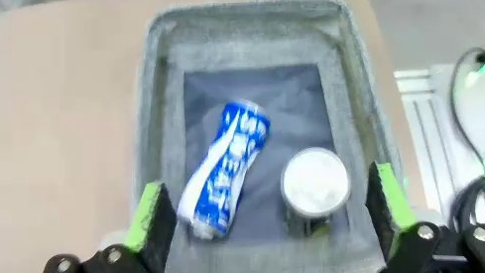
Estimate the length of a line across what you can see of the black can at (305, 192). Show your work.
Actual span ~ 4.9 cm
Opposite edges: (282, 192), (349, 192)
Span in the image = 349 - 282 = 67 px
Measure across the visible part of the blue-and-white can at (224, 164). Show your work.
Actual span ~ 13.8 cm
Opposite edges: (195, 236), (250, 101)
Span in the image = sqrt((250 - 195)**2 + (236 - 101)**2) = 146 px
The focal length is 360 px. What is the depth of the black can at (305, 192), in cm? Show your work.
Distance from the camera = focal length * actual span / span in the image = 360 * 4.9 / 67 = 26.3 cm
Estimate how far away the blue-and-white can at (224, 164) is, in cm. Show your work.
Distance from the camera = focal length * actual span / span in the image = 360 * 13.8 / 146 = 34.0 cm
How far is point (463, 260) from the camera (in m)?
0.082
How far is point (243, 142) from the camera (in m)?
0.335
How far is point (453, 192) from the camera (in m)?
0.481
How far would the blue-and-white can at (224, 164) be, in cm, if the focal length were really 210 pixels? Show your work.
Distance from the camera = focal length * actual span / span in the image = 210 * 13.8 / 146 = 19.8 cm
